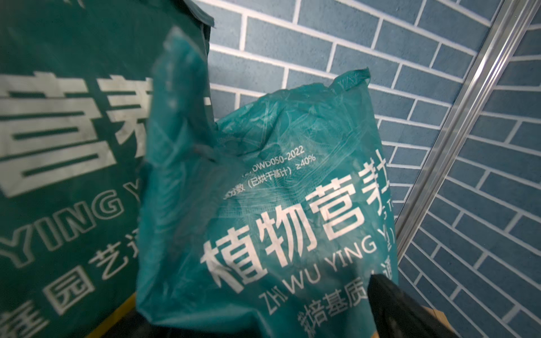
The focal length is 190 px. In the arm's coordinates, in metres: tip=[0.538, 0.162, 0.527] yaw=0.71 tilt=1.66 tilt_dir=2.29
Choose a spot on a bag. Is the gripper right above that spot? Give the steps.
Bag: at (267, 223)
Spot straight below the gripper: (273, 282)
Gap right in the picture: about -0.008 m
Gap up in the picture: about 0.002 m
Picture right, in the arm's axes = (cos(yaw), sin(yaw)) = (cos(0.71), sin(0.71)) = (0.758, 0.652)
Picture up, in the arm's axes = (-sin(yaw), cos(yaw)) = (-0.652, 0.758)
Move = gap right * picture right + gap up * picture up = -0.008 * (0.758, 0.652) + 0.002 * (-0.652, 0.758) = (-0.007, -0.004) m
Goal = tip + move = (0.538, 0.162) + (-0.007, -0.004) = (0.531, 0.158) m
Distance to move = sqrt((-0.007)^2 + (-0.004)^2) = 0.008 m
Lined up (within 0.02 m)? 0.008 < 0.02, so yes
